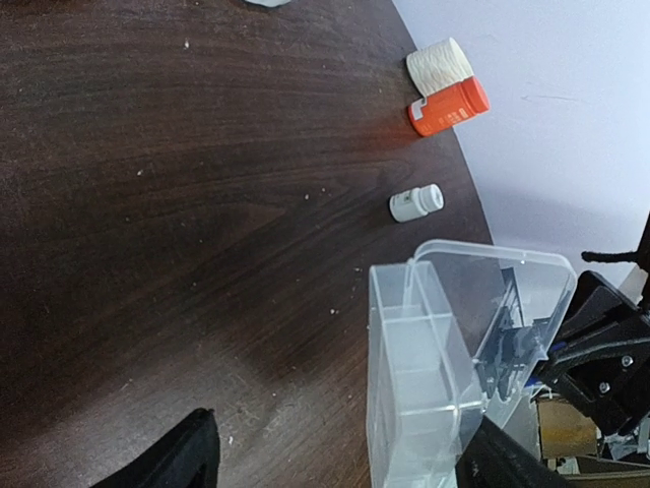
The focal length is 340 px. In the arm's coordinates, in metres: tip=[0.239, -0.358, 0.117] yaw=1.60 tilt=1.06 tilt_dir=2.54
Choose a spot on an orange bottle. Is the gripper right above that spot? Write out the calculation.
Orange bottle: pixel (461, 101)
Spot straight below the gripper: (338, 431)
Gap right in the picture: about 0.251 m
Gap up in the picture: about 0.343 m
Picture right, in the arm's axes = (cos(yaw), sin(yaw)) = (cos(1.60), sin(1.60)) = (-0.029, 1.000)
Picture up, in the arm's axes = (-sin(yaw), cos(yaw)) = (-1.000, -0.029)
Move = gap right * picture right + gap up * picture up = 0.251 * (-0.029, 1.000) + 0.343 * (-1.000, -0.029) = (-0.350, 0.241) m
Goal = tip + move = (0.239, -0.358) + (-0.350, 0.241) = (-0.111, -0.117) m
Distance to move = sqrt((-0.350)^2 + 0.241^2) = 0.425 m
Lined up (within 0.02 m)? 0.425 >= 0.02, so no
